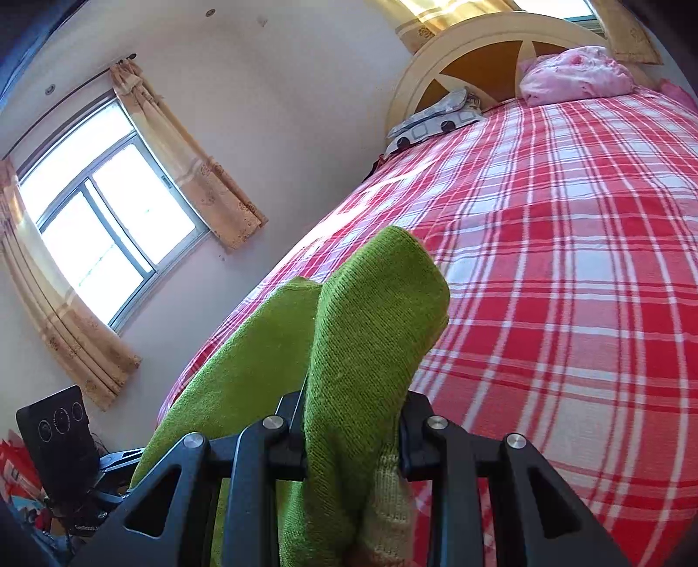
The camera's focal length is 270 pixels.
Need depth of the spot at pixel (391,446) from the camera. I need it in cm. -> about 7.5 cm
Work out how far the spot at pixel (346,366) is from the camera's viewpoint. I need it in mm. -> about 80 mm
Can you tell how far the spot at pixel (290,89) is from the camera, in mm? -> about 1654 mm
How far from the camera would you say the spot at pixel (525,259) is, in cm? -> about 23.8 cm
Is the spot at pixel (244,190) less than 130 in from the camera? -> yes
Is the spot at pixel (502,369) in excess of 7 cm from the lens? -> yes
